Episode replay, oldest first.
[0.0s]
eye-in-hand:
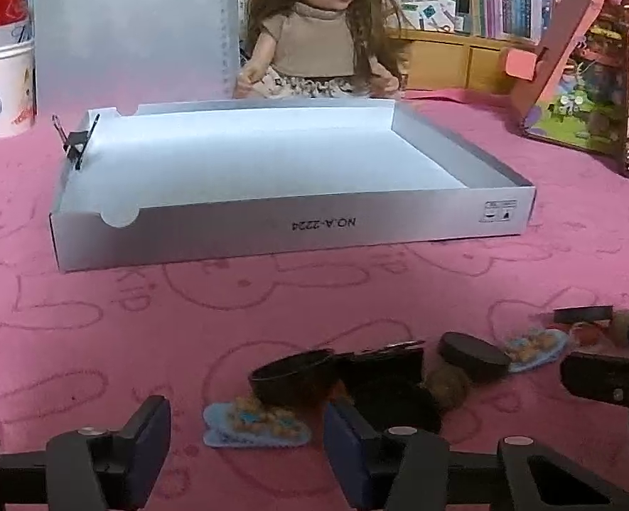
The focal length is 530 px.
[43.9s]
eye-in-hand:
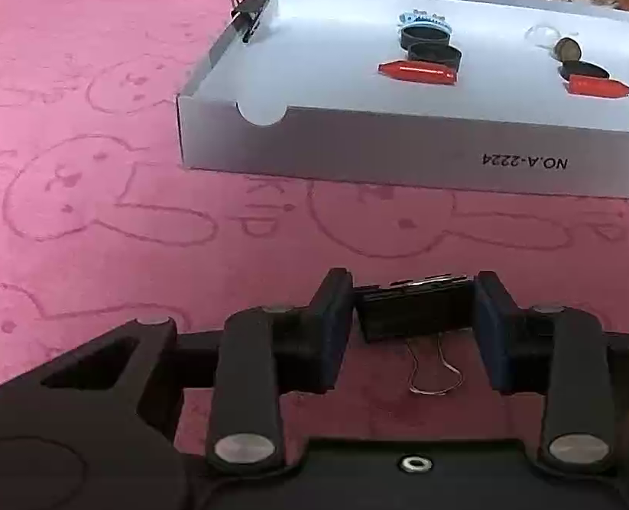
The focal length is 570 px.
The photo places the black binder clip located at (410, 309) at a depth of 16 cm.
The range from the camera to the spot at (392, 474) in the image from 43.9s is 6 cm.
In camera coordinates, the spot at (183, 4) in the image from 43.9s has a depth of 45 cm.
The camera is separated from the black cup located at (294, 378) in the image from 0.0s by 19 cm.
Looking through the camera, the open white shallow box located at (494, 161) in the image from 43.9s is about 23 cm away.
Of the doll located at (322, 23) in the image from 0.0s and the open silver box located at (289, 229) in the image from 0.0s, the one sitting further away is the doll.
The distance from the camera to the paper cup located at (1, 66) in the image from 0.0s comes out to 45 cm.
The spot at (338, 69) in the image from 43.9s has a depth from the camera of 33 cm.
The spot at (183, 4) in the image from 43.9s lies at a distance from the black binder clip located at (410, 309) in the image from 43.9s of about 39 cm.
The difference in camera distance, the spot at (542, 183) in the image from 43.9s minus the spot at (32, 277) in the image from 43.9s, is 4 cm.
